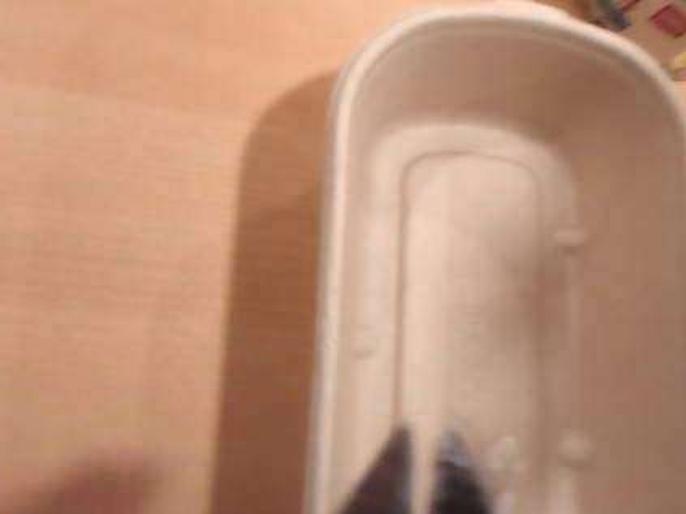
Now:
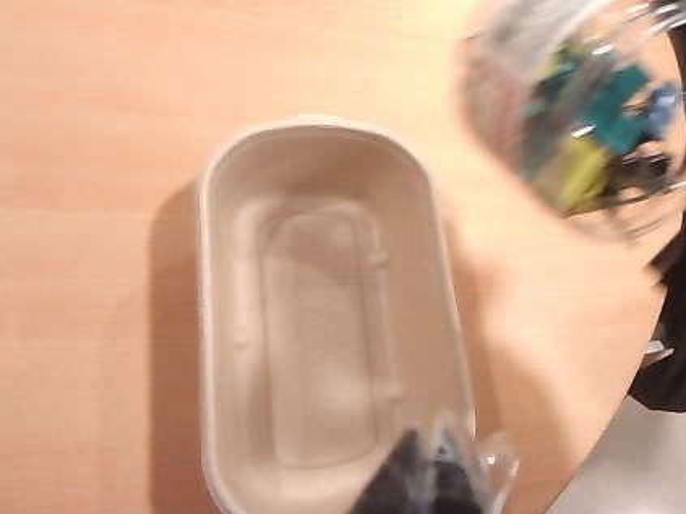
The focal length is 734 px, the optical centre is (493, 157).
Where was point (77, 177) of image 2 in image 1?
[138, 46]
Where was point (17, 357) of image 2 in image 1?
[17, 334]
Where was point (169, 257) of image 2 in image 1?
[268, 195]
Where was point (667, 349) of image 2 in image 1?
out of view
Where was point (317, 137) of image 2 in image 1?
[521, 41]
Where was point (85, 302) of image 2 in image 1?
[133, 254]
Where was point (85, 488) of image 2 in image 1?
out of view
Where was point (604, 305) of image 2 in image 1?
out of view
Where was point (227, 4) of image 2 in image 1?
out of view
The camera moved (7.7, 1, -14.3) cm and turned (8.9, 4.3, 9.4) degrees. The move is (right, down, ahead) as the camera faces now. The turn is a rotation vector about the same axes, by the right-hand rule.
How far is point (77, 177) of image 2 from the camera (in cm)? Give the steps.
Same point in image 1: (138, 46)
Lens distortion: small
Without the rotation = (138, 46) rotated by (-8.9, -4.3, -9.4) degrees = (65, 224)
Parallax in y = 224 - 177 = 47 px
Pixels from centre = 224 - 157 = 67 px
Depth = (focal length * move down - pixels from centre * move ahead) / parallax = (734 * 1 - 67 * (-14.3)) / 47 = (734 - (-958.1)) / 47 = 1692.1 / 47 = 36.0 cm
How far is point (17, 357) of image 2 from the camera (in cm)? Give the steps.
Same point in image 1: (17, 334)
Lens distortion: small
Without the rotation = (17, 334) rotated by (-8.9, -4.3, -9.4) degrees = (-49, 565)
Parallax in y = 565 - 357 = 208 px
Pixels from centre = 565 - 157 = 408 px
Depth = (focal length * move down - pixels from centre * move ahead) / parallax = (734 * 1 - 408 * (-14.3)) / 208 = (734 - (-5834.4)) / 208 = 6568.4 / 208 = 31.6 cm
